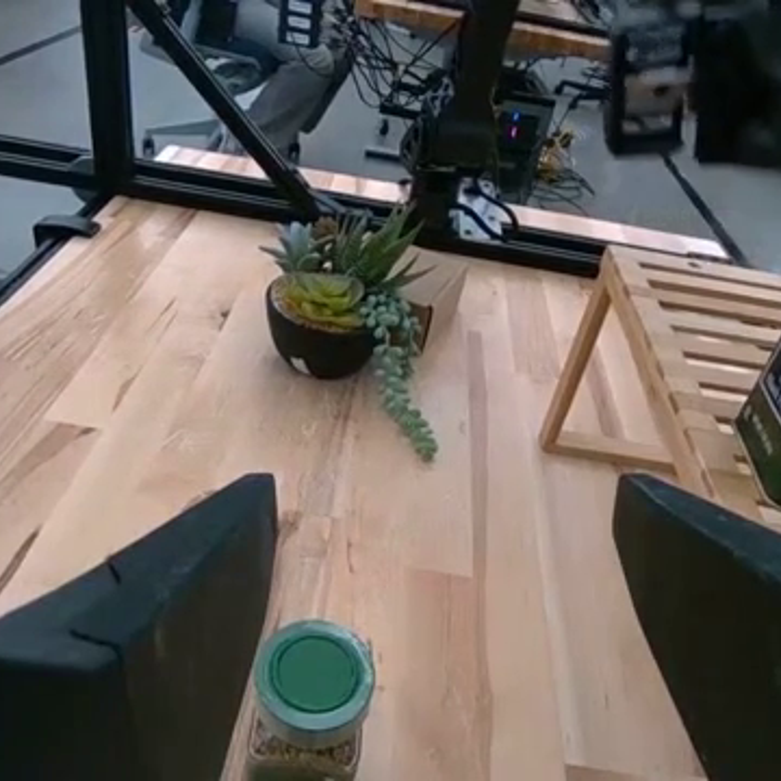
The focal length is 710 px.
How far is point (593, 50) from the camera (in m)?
1.916
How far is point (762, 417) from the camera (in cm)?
29.2
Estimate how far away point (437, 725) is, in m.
0.352
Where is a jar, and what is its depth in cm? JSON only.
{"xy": [315, 673], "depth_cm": 25.5}
